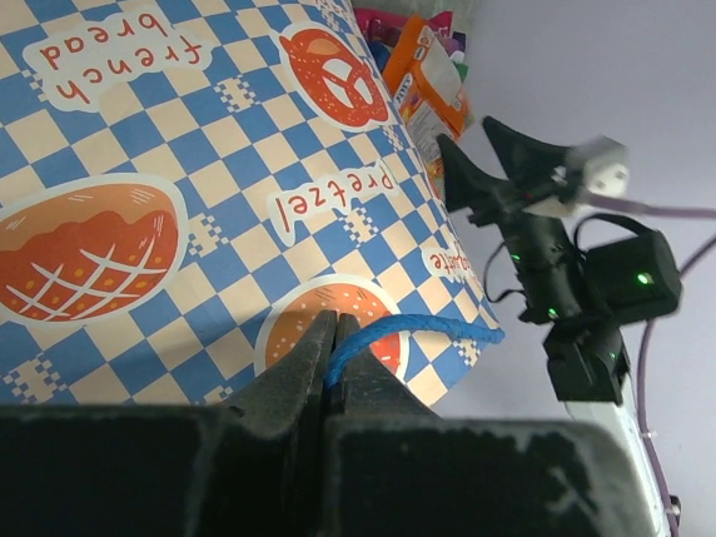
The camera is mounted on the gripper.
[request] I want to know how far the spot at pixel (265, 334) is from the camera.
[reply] 17.4 cm.
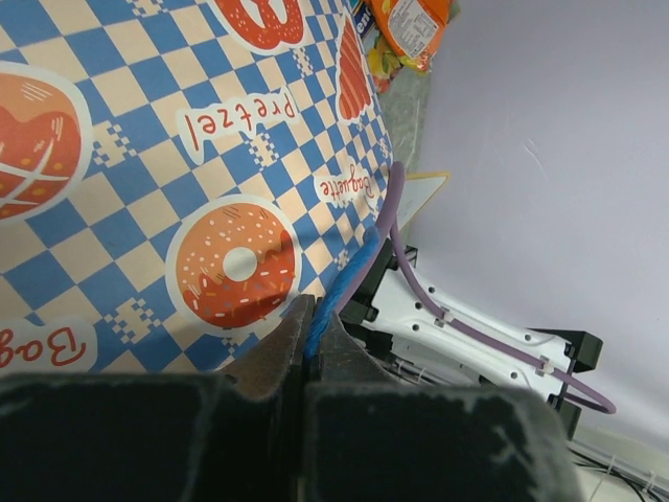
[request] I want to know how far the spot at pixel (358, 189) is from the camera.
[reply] 19.9 cm.
